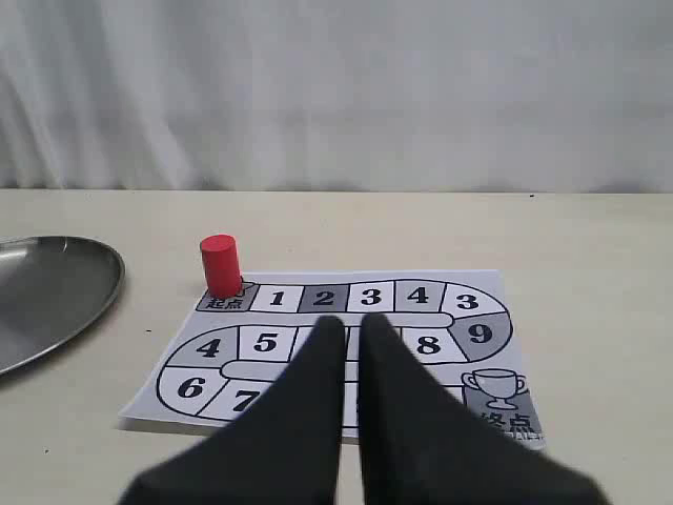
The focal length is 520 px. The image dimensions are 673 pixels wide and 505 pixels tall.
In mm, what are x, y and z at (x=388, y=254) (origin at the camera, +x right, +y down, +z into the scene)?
(59, 25, 573)

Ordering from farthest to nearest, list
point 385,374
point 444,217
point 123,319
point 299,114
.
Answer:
point 299,114
point 444,217
point 123,319
point 385,374

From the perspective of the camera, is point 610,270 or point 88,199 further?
point 88,199

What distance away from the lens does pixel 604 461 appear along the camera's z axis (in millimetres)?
327

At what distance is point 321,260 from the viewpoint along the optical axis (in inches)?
22.33

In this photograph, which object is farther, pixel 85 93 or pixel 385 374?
pixel 85 93

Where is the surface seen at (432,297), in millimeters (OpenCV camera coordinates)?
(93, 62, 491)

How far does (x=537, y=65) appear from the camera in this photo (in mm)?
643

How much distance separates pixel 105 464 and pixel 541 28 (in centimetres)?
62.2

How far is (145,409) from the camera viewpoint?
386 millimetres

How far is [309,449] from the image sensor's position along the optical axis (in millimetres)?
62

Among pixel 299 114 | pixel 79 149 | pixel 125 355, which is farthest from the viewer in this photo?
pixel 79 149

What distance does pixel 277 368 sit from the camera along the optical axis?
0.418 metres

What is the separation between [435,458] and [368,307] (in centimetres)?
42.5

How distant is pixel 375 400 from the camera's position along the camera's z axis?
8.4 cm

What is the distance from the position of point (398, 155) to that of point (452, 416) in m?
0.662

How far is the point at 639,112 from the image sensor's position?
0.659 meters

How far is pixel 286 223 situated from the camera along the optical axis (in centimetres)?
65.5

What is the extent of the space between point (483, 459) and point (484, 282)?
46.9cm

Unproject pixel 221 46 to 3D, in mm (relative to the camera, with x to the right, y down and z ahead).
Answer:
(-146, -237, 670)

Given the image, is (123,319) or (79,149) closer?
(123,319)

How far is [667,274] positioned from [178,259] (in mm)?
508

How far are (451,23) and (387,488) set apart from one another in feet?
2.106
